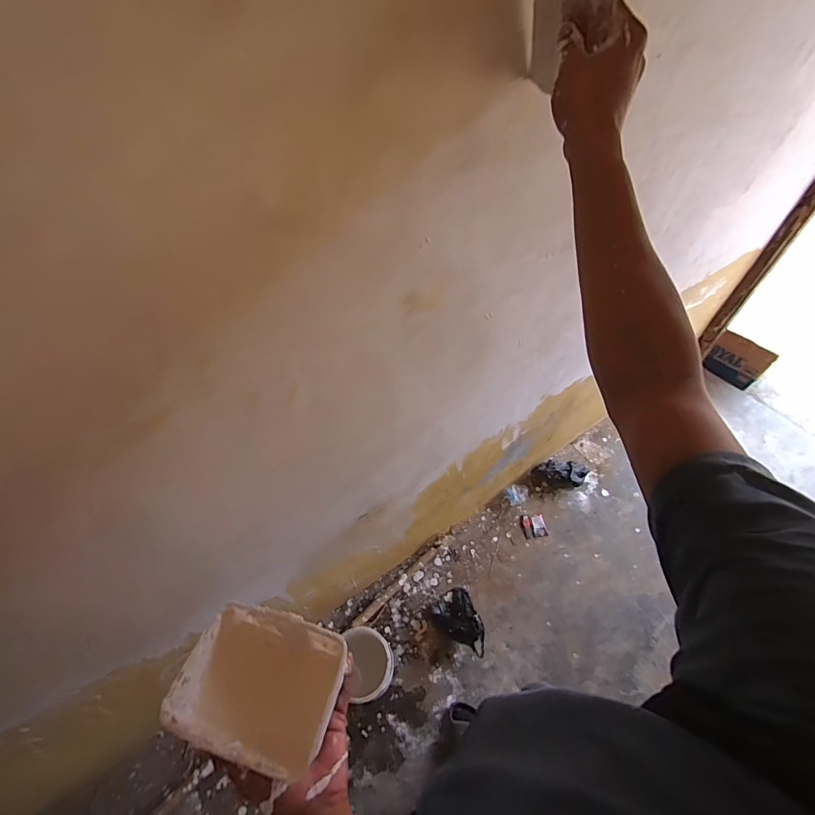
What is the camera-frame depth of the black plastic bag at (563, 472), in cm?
158.0
